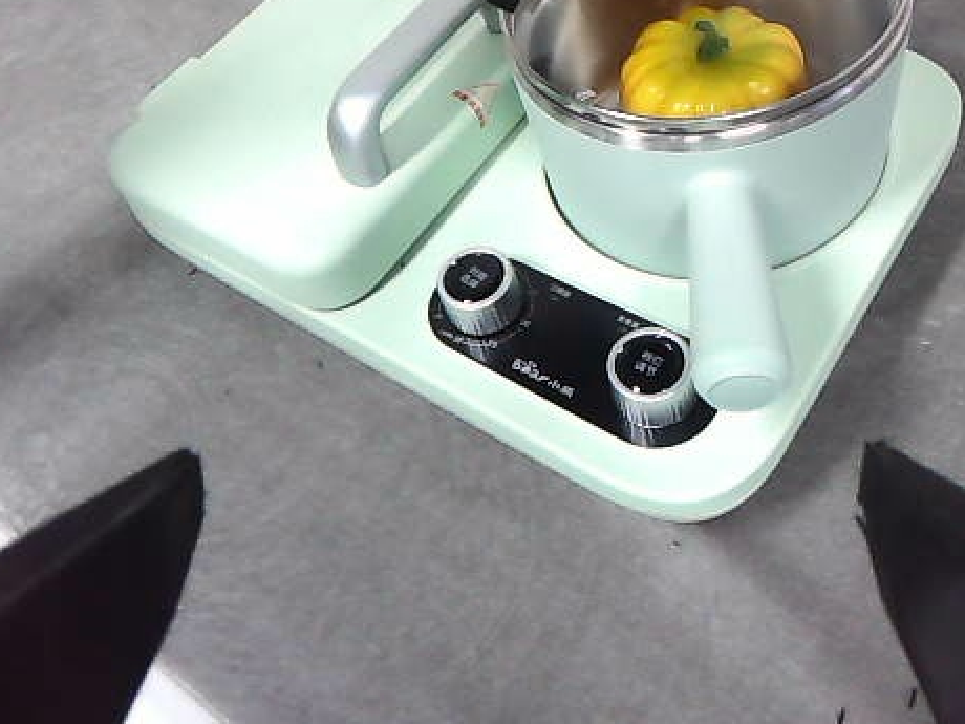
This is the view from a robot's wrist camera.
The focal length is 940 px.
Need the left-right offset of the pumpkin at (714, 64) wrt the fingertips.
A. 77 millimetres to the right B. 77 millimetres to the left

A.

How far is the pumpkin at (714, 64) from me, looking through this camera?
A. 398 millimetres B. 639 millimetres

A.

